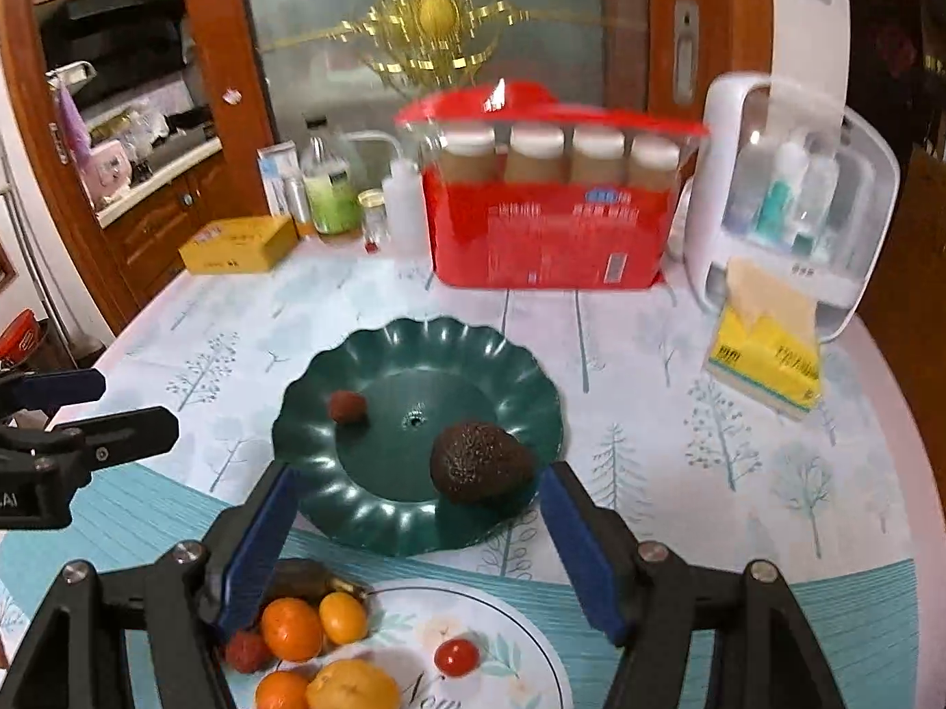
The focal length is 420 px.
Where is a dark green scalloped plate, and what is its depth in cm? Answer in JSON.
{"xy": [426, 377], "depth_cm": 39.5}
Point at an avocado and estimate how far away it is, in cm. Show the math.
Position in the image: (479, 460)
Opposite edges: (431, 474), (523, 445)
Apparent size = sqrt((523 - 431)**2 + (474 - 445)**2) = 96 px
Actual size ~ 6.7 cm
Distance = focal length * actual size / apparent size = 420 * 6.7 / 96 = 29.3 cm
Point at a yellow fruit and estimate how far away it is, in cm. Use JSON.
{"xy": [342, 615], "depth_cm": 22.5}
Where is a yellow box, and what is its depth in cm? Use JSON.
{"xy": [228, 244], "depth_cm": 57.9}
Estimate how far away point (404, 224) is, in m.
0.55
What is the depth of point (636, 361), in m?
0.39
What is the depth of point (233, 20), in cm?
46.3
